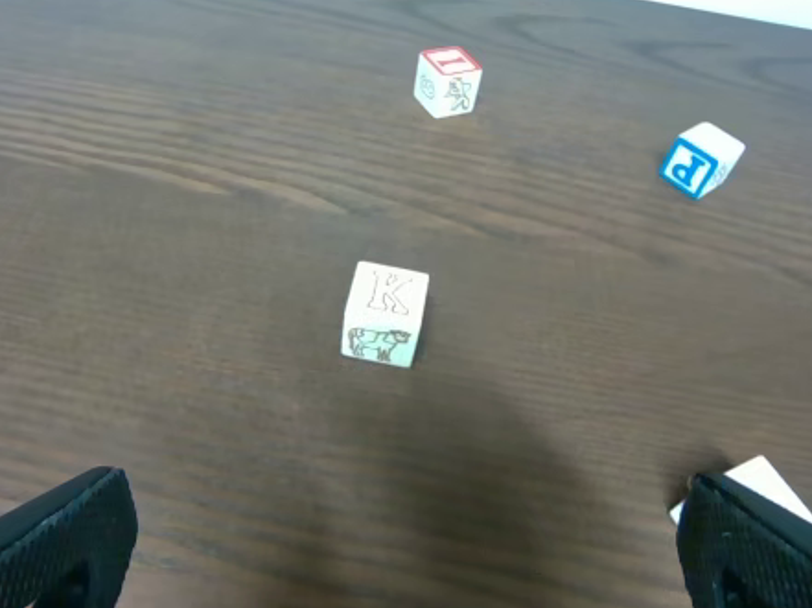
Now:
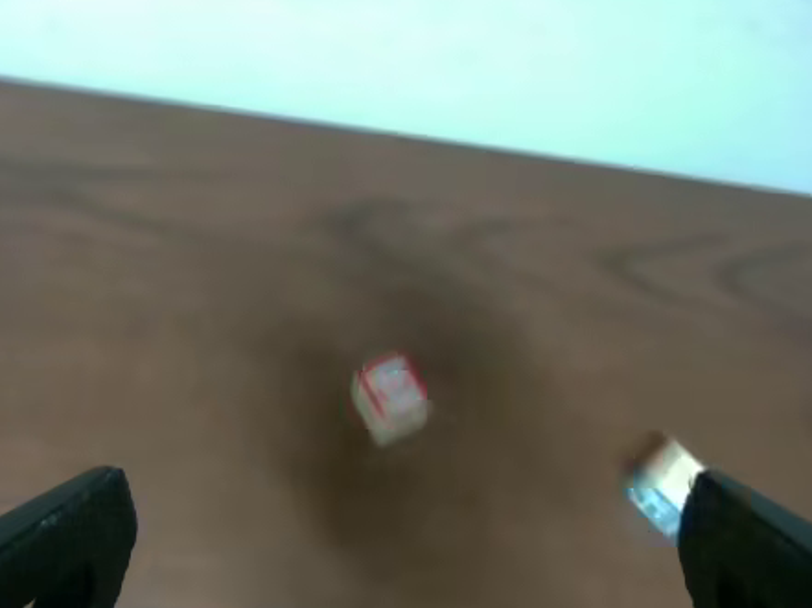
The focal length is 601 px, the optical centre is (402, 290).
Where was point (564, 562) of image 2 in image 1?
[608, 207]
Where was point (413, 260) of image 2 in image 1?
[465, 30]
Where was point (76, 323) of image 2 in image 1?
[180, 36]
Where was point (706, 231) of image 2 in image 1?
[729, 42]
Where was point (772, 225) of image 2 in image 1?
[792, 46]
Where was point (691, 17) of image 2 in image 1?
out of view
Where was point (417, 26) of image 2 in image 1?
out of view
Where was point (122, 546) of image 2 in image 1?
on the gripper
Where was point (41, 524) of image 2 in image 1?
on the gripper
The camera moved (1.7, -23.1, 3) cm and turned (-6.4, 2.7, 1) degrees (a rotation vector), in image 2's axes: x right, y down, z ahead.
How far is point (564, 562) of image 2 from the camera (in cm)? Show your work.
Same point in image 1: (608, 207)
Lens distortion: small
With the camera's turn undone = (608, 207) rotated by (6.4, -2.7, -1) degrees = (579, 136)
Parallax in y = 136 - 562 = -426 px
Pixels from centre = 136 - 290 = -154 px
Depth = (focal length * move down - pixels from centre * move ahead) / parallax = (601 * (-23.1) - (-154) * 3) / (-426) = (-13883.1 - (-462)) / (-426) = -13421.1 / (-426) = 31.5 cm
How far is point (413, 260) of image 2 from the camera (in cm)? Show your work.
Same point in image 1: (465, 30)
Lens distortion: small
With the camera's turn undone = (465, 30) rotated by (6.4, -2.7, -1) degrees = (434, -54)
Parallax in y = -54 - 260 = -314 px
Pixels from centre = -54 - 290 = -344 px
Depth = (focal length * move down - pixels from centre * move ahead) / parallax = (601 * (-23.1) - (-344) * 3) / (-314) = (-13883.1 - (-1032)) / (-314) = -12851.1 / (-314) = 40.9 cm
